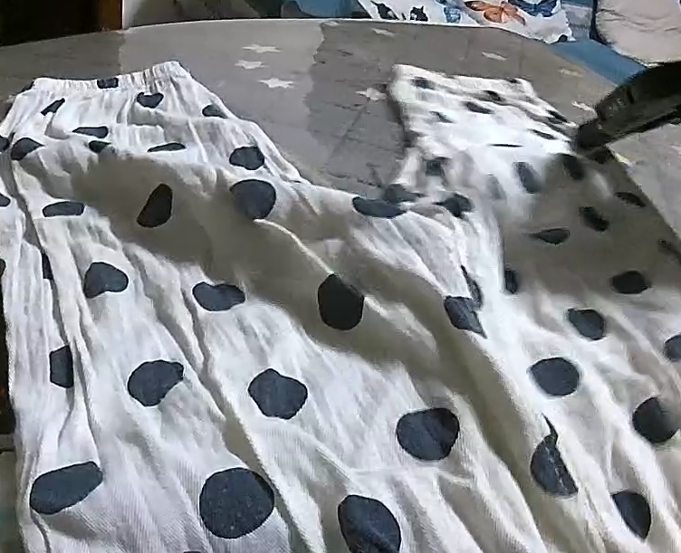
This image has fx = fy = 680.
Prompt: Give the depth of pixel (488, 176) relative to the camera.
Response: 0.356 metres

Prompt: How far from pixel (122, 319) is pixel (394, 189)?
Response: 0.168 metres

Prompt: Depth of pixel (394, 189) from the viewer?
Response: 0.352 metres

Prompt: Going by depth from the camera, is pixel (102, 302) the nearer one relative to pixel (378, 16)?
Response: Yep

